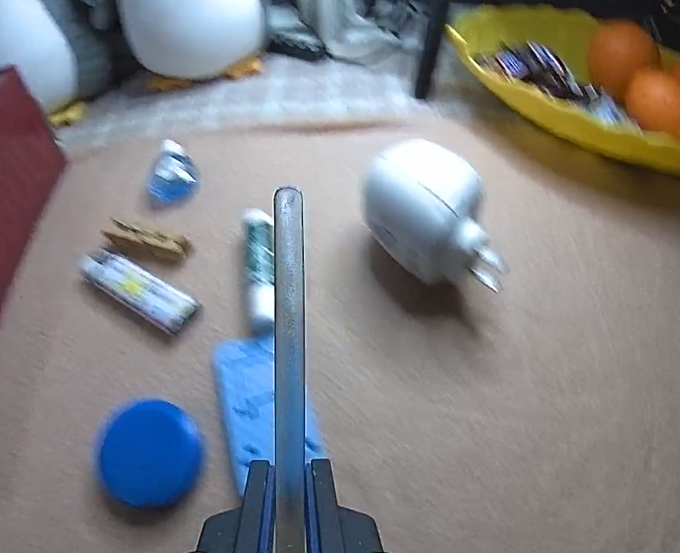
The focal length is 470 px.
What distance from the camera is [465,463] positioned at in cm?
18.6

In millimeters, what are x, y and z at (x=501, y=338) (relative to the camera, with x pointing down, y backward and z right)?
(29, -222, 80)

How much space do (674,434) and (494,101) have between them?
0.902 ft

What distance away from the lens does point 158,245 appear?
9.91 inches

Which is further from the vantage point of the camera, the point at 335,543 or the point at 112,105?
the point at 112,105

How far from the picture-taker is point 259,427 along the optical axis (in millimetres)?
192

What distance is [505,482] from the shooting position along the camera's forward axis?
0.18 meters

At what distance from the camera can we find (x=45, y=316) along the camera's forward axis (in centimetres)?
23.9

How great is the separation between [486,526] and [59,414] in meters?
0.21

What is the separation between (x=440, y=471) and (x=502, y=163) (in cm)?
21.0

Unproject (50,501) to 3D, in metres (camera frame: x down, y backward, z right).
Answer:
(0.103, -0.173, -0.138)

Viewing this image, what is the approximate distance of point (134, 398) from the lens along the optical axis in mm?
207

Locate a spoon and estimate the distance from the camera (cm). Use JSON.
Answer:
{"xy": [288, 311], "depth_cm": 12.4}

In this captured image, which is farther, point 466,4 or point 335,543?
point 466,4

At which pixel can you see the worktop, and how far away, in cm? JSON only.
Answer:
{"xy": [551, 434], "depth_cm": 19.2}

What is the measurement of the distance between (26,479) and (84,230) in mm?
167

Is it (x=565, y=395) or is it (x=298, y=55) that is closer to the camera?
(x=565, y=395)

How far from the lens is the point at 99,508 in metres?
0.17

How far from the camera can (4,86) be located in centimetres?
23.9
